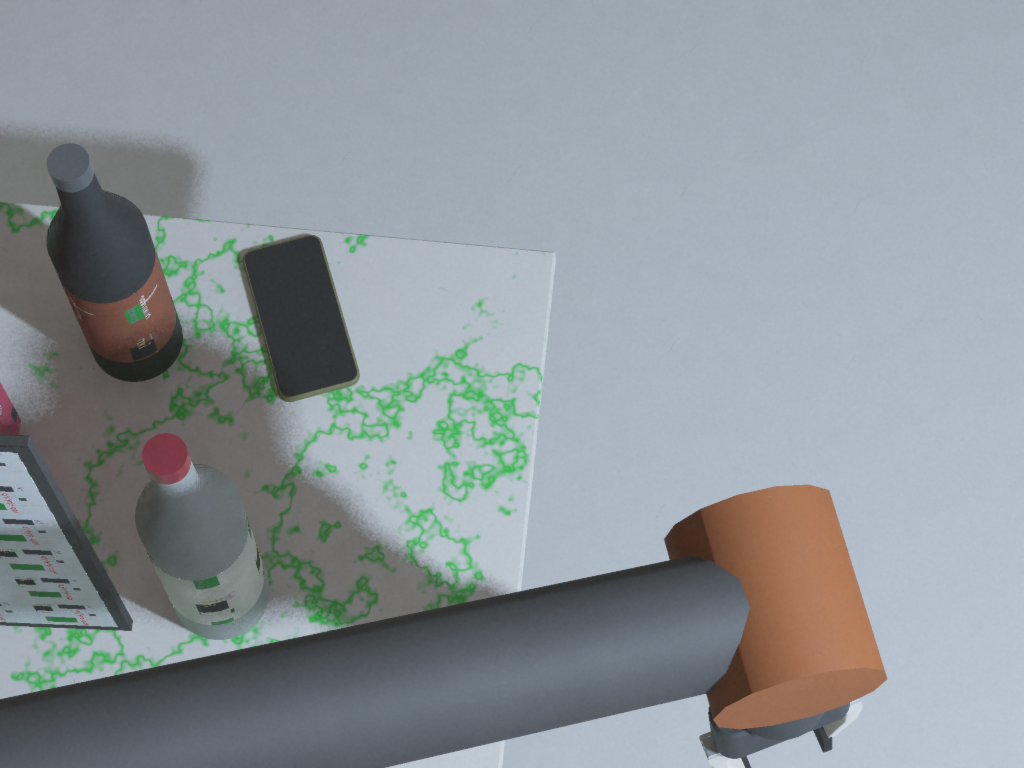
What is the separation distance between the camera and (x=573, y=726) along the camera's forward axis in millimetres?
2317

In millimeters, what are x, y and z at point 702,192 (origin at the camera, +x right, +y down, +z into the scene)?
(226, -227, 2572)

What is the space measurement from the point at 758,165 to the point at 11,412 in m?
1.138

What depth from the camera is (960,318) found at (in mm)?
2506

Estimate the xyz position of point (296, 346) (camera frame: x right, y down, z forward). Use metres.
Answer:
(-0.177, -0.031, 1.778)

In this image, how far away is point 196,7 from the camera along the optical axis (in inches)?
105.28

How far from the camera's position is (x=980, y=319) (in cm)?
250.6

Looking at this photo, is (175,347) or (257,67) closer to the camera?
(175,347)

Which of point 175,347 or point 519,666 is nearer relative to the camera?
point 519,666

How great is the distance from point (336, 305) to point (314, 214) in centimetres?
78.4

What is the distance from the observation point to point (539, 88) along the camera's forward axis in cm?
262.8

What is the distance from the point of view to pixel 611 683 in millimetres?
1157

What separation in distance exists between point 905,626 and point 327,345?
874 millimetres

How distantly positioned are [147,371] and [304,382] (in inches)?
5.02

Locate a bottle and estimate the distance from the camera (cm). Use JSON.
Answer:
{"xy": [110, 272], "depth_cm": 160.0}

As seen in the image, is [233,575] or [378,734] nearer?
[378,734]

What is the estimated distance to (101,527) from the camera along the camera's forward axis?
172.5 centimetres

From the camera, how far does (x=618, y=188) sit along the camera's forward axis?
8.445 feet
